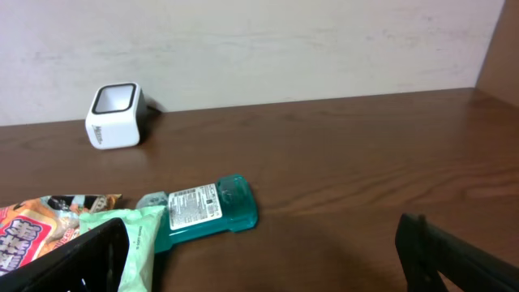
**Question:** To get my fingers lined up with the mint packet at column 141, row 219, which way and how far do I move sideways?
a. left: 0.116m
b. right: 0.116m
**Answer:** a

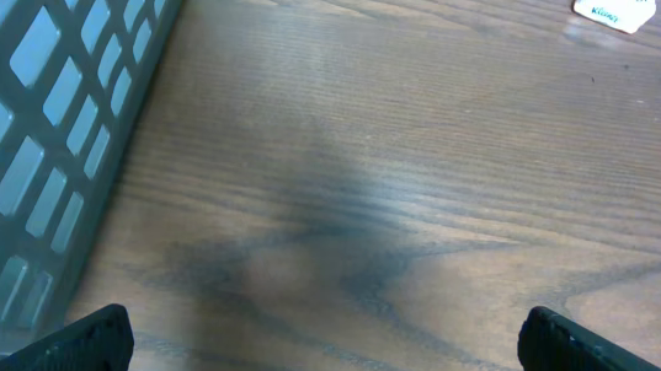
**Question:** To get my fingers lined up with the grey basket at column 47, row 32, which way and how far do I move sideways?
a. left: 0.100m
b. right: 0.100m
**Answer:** a

